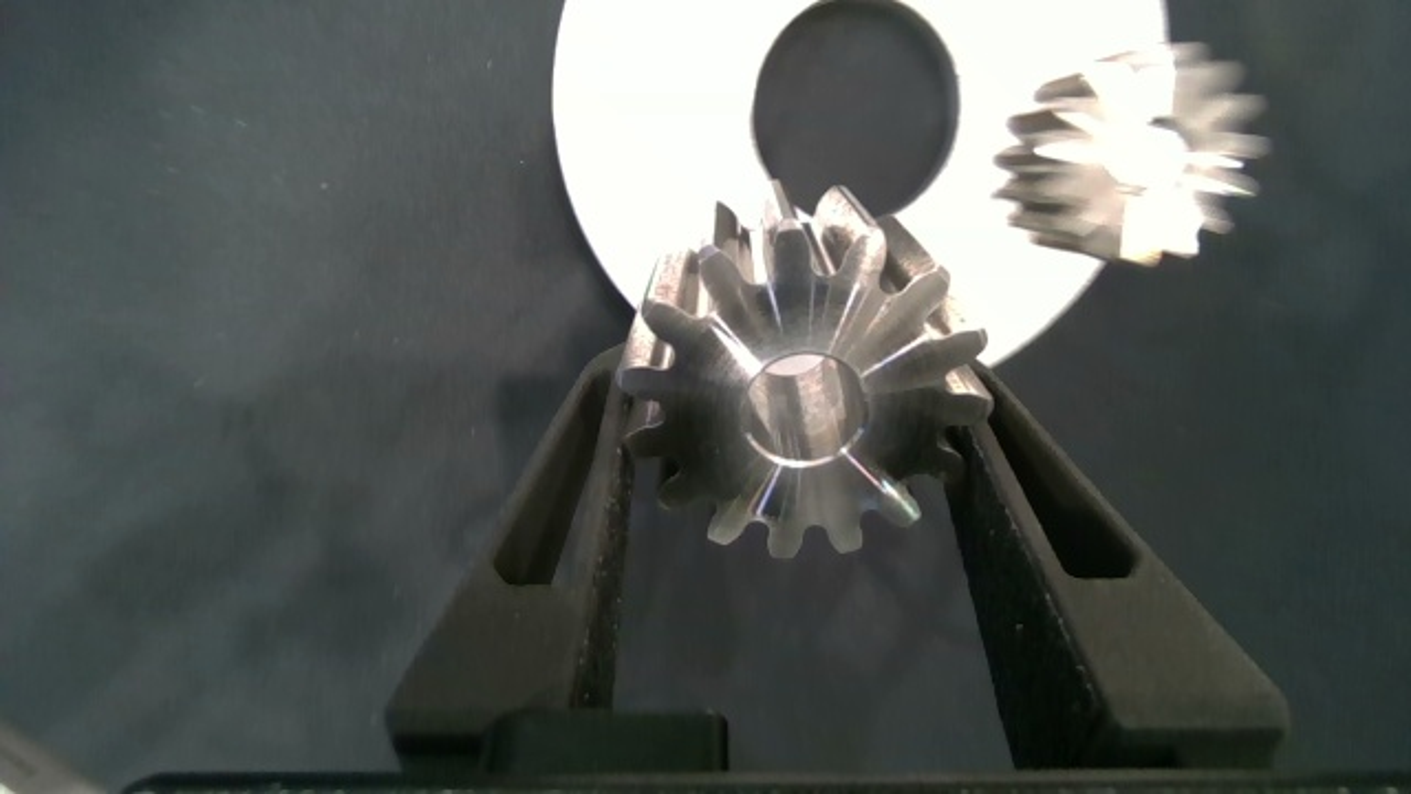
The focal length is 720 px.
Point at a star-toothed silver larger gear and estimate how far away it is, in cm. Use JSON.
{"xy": [801, 382], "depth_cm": 10.0}
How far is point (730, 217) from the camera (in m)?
0.104
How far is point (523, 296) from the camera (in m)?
0.182
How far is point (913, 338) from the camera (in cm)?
9.3
